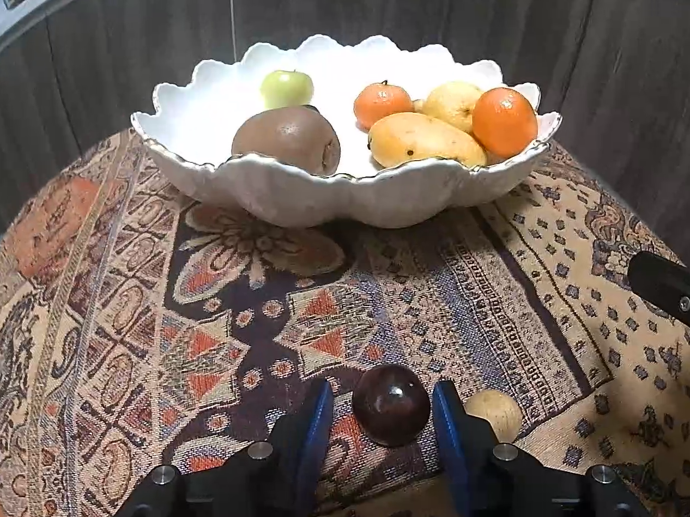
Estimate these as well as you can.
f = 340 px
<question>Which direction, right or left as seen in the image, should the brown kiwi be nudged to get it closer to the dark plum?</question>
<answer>Right.</answer>
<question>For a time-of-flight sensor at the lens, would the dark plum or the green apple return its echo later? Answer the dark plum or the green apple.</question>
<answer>The green apple.</answer>
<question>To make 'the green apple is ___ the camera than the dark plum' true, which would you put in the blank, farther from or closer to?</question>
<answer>Farther from.</answer>
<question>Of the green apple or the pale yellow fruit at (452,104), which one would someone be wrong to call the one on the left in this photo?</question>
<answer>The pale yellow fruit.</answer>
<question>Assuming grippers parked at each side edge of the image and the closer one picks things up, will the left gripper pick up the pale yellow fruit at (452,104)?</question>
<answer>No.</answer>
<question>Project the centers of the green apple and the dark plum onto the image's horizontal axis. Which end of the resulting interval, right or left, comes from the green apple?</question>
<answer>Left.</answer>
